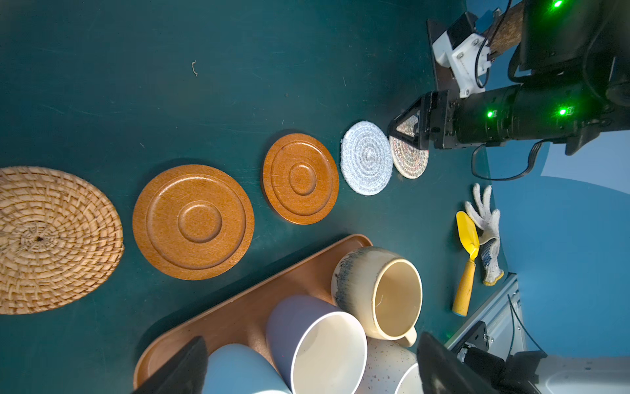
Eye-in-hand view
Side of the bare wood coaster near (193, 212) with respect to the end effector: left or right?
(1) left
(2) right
(1)
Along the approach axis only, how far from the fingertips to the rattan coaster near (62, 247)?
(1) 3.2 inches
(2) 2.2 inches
(1)
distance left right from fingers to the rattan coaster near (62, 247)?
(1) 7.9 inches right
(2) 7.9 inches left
(2)
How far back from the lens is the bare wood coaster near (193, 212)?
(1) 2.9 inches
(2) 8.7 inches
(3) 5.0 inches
(2)
